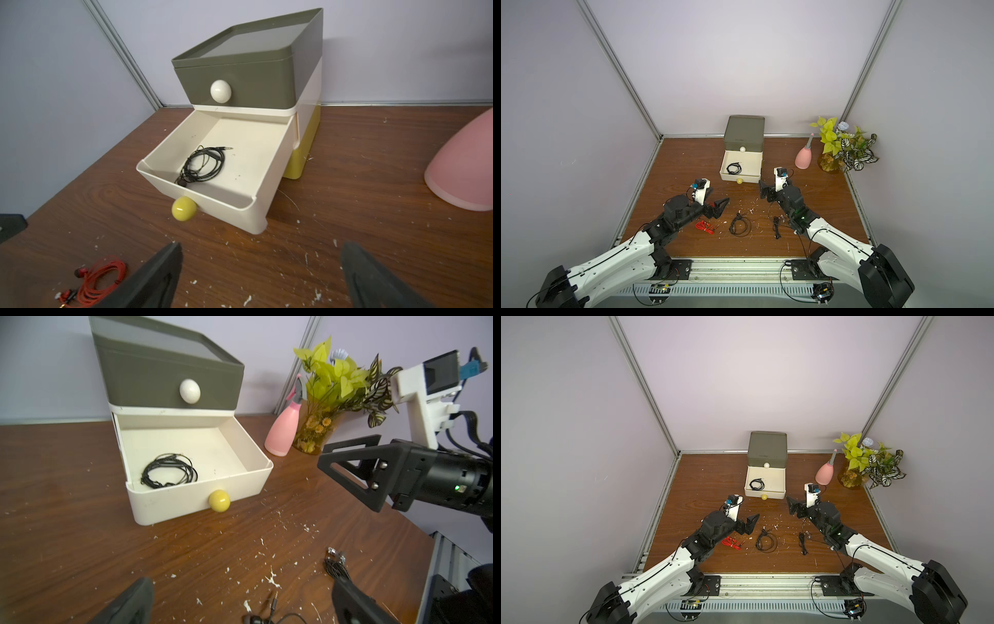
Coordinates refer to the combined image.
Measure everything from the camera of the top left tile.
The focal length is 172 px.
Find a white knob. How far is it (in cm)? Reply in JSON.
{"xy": [220, 91], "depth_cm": 23.7}
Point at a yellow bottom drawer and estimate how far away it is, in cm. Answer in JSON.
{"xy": [301, 159], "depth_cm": 31.8}
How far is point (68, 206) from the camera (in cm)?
45.0
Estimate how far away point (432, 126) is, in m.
0.35
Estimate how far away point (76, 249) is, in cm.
34.8
